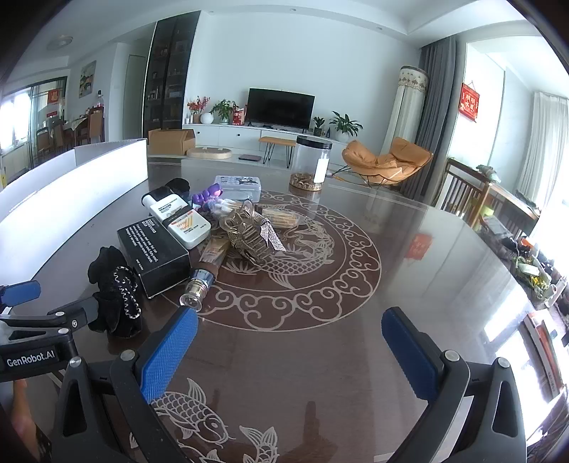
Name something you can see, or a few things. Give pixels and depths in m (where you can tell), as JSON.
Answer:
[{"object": "tall clear jar", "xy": [313, 162]}, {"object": "clear lidded box", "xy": [238, 185]}, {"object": "small glass bottle", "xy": [199, 285]}, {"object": "black box", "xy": [153, 253], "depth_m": 0.194}, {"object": "long white open bin", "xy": [71, 185]}, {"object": "gold hair clip", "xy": [253, 235], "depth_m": 0.250}]

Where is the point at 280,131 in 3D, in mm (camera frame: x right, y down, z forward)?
(-104, -1460, 2582)

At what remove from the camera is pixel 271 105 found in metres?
2.525

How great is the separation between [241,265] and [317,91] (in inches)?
118.23

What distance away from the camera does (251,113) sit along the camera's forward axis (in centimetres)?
260.0

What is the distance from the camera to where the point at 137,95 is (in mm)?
2524

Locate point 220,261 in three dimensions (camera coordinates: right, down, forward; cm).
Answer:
(-7.6, 2.0, 24.0)

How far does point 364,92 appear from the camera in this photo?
231.1cm

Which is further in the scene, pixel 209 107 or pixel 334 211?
pixel 209 107

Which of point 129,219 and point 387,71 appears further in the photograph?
point 387,71

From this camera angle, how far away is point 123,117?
8.926 feet

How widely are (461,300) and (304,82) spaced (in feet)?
10.076

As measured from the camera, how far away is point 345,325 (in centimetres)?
20.6

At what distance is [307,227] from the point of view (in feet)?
1.174

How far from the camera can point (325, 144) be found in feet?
1.484

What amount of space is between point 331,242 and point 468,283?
10.95 inches

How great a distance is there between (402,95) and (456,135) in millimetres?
879

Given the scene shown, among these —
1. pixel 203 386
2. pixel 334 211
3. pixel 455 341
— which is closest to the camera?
pixel 203 386
